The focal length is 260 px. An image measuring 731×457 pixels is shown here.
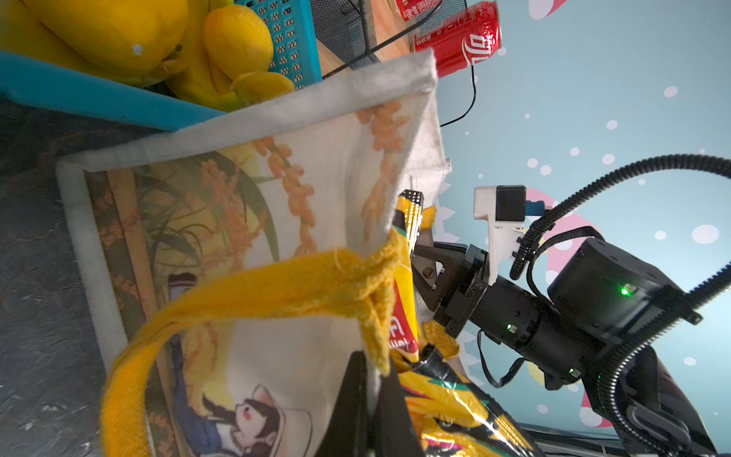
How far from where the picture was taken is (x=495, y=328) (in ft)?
0.785

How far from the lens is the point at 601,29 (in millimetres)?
446

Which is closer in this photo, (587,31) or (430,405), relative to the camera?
(430,405)

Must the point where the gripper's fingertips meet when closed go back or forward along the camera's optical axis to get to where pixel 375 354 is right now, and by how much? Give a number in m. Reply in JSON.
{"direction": "back", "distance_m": 0.017}

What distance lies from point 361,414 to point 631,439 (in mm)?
284

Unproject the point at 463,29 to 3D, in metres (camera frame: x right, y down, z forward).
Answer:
(0.123, -0.234, 0.335)

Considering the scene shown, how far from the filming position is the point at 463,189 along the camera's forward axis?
23.23 inches

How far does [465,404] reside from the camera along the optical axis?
137mm

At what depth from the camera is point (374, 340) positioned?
0.078 meters

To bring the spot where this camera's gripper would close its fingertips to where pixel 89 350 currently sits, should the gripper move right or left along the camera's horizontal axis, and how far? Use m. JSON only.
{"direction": "left", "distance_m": 0.186}

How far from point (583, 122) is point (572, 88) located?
6.2cm

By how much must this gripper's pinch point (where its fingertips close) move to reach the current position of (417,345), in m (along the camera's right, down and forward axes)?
(0.023, 0.005, 0.028)

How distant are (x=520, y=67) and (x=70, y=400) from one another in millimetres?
710

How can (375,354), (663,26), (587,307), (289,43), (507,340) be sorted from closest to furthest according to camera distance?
1. (375,354)
2. (587,307)
3. (507,340)
4. (289,43)
5. (663,26)

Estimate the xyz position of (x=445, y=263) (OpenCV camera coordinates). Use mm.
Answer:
(70, 37, 239)

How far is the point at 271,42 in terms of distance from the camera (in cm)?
24.6

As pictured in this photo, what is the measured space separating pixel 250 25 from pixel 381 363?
27.1 cm

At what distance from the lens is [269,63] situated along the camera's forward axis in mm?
252

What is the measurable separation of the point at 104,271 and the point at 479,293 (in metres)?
0.291

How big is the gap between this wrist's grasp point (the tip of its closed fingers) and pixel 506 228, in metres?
0.176

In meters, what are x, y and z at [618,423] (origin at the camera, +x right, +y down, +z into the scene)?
(0.201, 0.154, 0.207)

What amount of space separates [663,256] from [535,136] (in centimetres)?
29.8

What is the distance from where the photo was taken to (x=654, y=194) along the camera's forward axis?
451 mm

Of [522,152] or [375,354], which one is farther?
[522,152]

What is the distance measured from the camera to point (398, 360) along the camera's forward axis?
0.392 ft

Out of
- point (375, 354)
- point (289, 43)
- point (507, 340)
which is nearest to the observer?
point (375, 354)

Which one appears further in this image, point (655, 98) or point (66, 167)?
point (655, 98)
